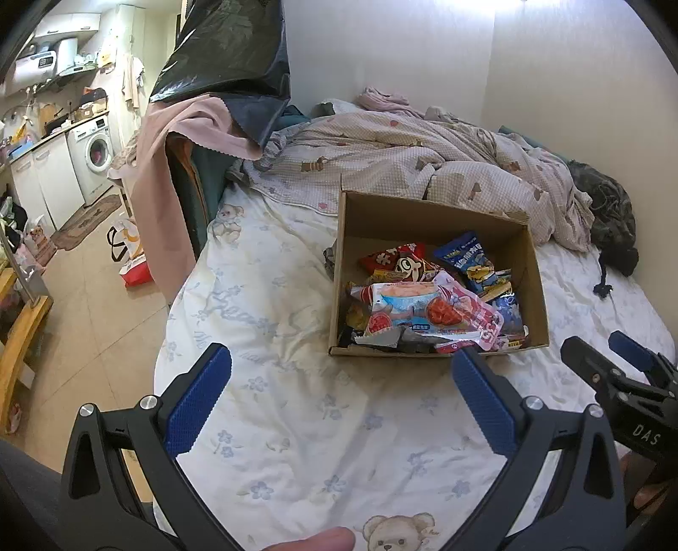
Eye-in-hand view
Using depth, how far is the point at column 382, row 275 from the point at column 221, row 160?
51.7 cm
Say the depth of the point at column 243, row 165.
67.6 cm
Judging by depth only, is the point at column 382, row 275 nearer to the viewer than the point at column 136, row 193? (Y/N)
Y
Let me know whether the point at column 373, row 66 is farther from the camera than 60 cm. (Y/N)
Y
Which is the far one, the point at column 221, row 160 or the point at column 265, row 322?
The point at column 221, row 160
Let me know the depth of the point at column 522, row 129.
124.2 cm
